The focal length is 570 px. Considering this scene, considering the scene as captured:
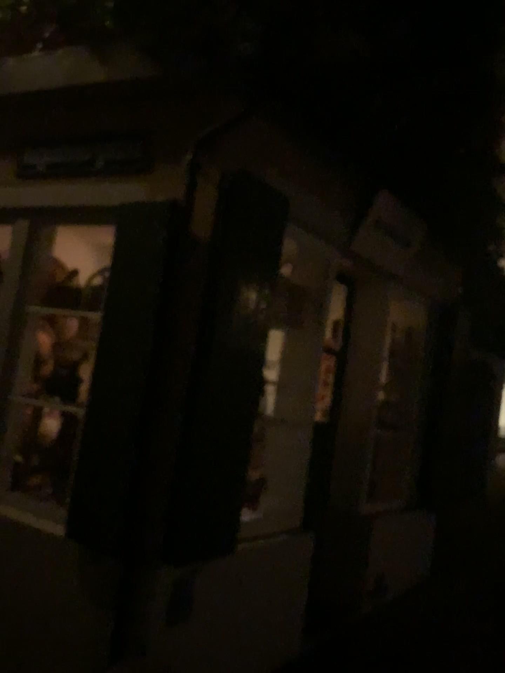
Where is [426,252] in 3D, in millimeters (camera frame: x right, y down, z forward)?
(1315, -579, 4312)

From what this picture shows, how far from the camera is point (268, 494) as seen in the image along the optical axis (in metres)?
3.44

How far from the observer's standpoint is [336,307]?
3867mm

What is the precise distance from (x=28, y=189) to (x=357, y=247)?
6.41 ft

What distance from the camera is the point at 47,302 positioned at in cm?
302

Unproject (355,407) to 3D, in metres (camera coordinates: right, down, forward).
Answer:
(0.74, 0.56, 4.09)

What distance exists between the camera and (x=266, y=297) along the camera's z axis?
2.68 metres

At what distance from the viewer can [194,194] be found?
2502 mm

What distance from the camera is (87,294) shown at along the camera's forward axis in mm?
2998

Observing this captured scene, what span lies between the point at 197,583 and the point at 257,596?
1.68ft

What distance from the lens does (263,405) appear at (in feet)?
11.3

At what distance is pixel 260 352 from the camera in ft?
8.78

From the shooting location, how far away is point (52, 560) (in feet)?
8.55

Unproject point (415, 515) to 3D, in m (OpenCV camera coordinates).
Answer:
(1.28, 1.45, 4.45)
